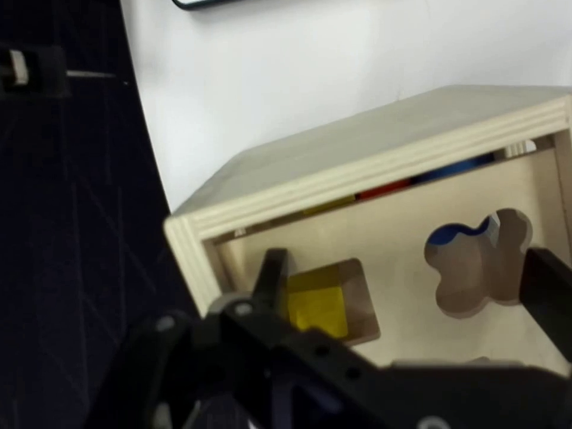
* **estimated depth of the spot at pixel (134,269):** 105.2 cm.
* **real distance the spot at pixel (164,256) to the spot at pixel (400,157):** 96.0 cm.
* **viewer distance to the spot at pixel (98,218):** 101.5 cm.
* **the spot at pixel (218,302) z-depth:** 12.4 cm.
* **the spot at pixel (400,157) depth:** 14.2 cm.
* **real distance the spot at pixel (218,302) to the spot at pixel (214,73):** 17.0 cm.
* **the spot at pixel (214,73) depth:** 25.5 cm.
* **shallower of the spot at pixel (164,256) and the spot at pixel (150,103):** The spot at pixel (150,103).
